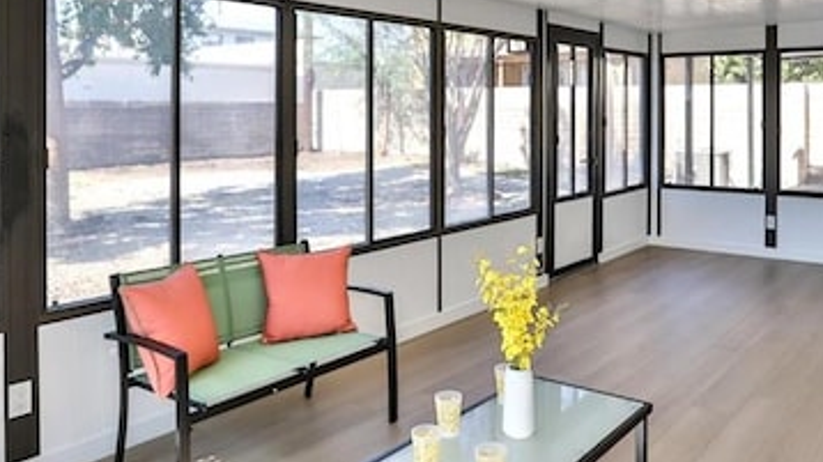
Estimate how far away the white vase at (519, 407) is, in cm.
259.8
